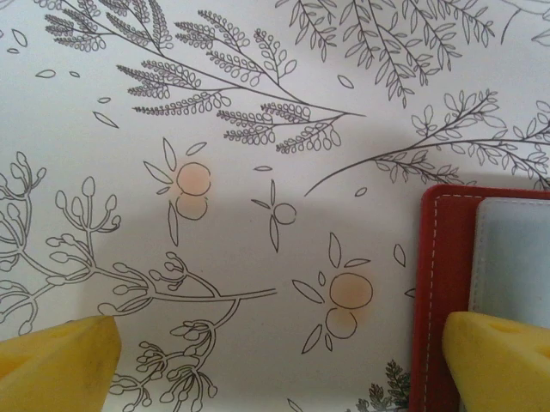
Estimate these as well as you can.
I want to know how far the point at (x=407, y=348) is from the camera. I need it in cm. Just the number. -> 9.9
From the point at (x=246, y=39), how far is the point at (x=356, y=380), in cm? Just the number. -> 10.9
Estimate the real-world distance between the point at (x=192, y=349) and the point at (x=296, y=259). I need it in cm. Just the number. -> 4.2
